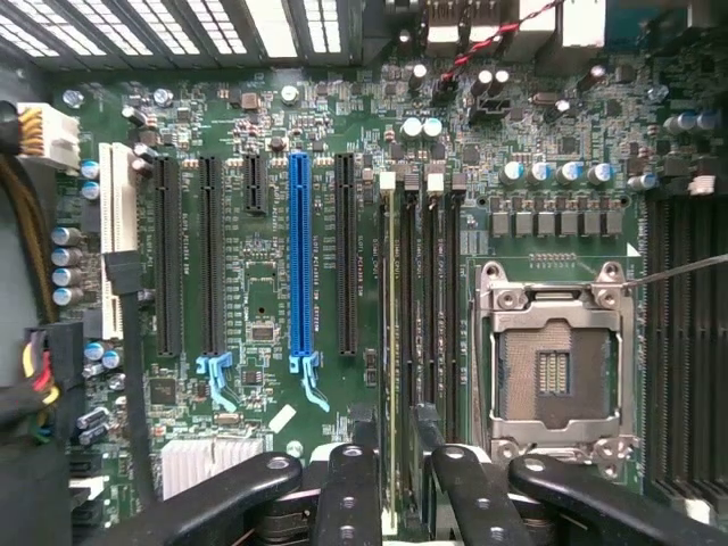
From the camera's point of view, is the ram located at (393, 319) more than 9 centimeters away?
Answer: Yep.
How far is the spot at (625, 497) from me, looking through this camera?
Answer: 8.7 centimeters.
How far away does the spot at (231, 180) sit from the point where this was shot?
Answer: 20.8 centimeters.
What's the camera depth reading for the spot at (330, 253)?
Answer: 20.8 centimeters.
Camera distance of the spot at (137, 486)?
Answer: 20.7 centimeters.
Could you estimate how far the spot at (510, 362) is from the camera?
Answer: 20.6 centimeters.
